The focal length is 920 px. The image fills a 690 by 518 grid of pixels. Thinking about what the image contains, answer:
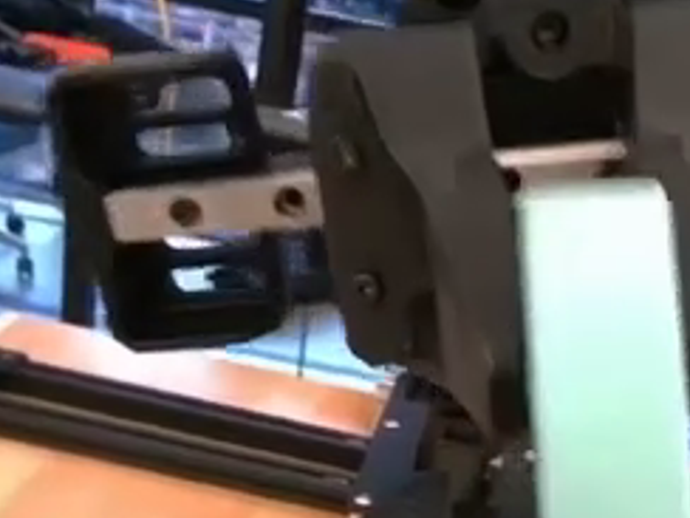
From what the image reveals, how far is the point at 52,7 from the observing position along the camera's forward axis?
2.21 meters

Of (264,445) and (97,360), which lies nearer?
(264,445)

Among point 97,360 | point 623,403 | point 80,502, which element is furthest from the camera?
point 97,360

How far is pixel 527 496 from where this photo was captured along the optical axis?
1.899ft

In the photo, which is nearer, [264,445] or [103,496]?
[103,496]

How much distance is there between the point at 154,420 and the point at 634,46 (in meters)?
0.56

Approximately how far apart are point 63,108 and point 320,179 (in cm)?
5.1

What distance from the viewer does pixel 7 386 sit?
2.236ft

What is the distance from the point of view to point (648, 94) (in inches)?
5.87

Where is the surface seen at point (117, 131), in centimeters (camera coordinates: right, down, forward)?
(-4.3, -2.4, 18.9)

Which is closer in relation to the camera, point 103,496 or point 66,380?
point 103,496

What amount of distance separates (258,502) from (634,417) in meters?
0.54

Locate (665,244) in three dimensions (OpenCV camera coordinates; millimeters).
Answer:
(33, -2, 91)

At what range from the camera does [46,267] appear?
10.213 ft

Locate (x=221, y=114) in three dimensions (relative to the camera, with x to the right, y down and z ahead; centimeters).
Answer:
(-2.3, -2.7, 18.7)

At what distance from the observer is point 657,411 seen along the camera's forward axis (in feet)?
0.29

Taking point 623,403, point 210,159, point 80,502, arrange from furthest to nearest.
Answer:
point 80,502
point 210,159
point 623,403

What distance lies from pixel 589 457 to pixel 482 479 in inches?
20.41

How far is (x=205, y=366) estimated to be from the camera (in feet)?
2.46

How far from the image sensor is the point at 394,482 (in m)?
0.59

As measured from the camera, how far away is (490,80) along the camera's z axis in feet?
0.58

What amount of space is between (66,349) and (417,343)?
0.62 meters
